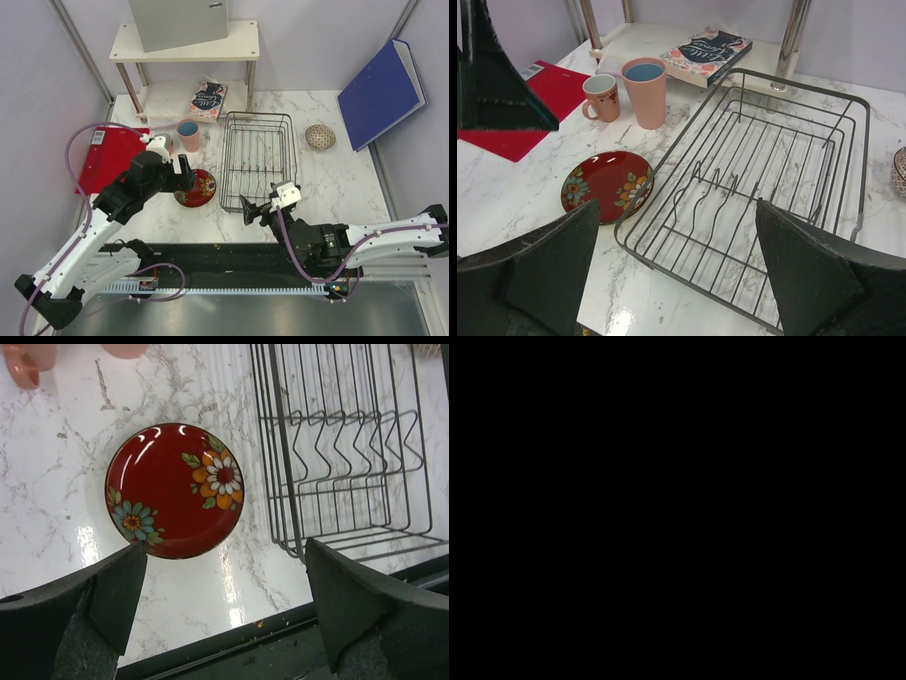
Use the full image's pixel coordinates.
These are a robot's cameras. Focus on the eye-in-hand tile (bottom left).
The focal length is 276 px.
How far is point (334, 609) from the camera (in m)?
0.108
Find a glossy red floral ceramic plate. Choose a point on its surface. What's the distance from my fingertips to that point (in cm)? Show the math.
Where the fingertips would meet: pixel (225, 547), depth ≈ 14.9 cm
Glossy red floral ceramic plate: pixel (175, 490), depth ≈ 32.9 cm
Ahead = object depth - fingertip depth = 32.9 - 14.9 = 18.0 cm
Right of the fingertips ≈ -6.1 cm
Down from the fingertips ≈ -4.6 cm
Straight-line distance = sqrt(ahead^2 + right^2 + down^2) = sqrt(18.0^2 + (-6.1)^2 + (-4.6)^2) = 19.6 cm
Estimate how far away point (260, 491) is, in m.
0.387
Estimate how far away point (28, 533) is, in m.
0.298
